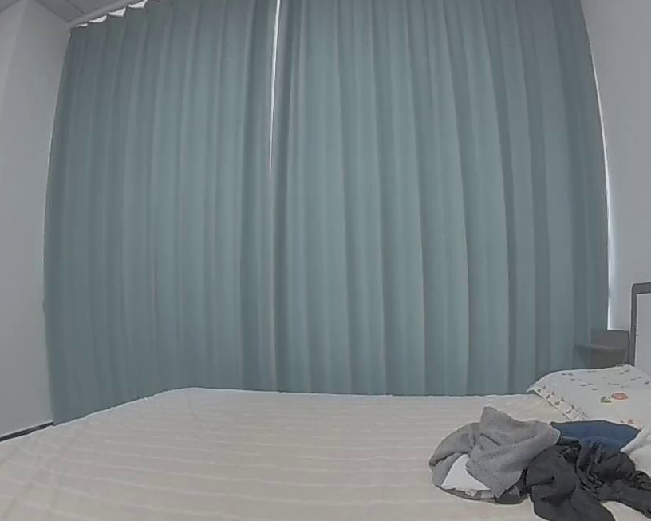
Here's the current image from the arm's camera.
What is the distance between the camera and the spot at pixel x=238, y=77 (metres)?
The depth is 2.328 m.
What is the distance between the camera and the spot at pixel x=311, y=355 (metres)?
The depth is 2.040 m.
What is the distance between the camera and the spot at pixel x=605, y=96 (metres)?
The depth is 1.758 m.
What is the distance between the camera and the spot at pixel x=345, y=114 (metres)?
The depth is 2.146 m.
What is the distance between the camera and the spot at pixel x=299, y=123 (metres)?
The depth is 2.201 m.
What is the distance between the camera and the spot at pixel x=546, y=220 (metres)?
The depth is 1.863 m.
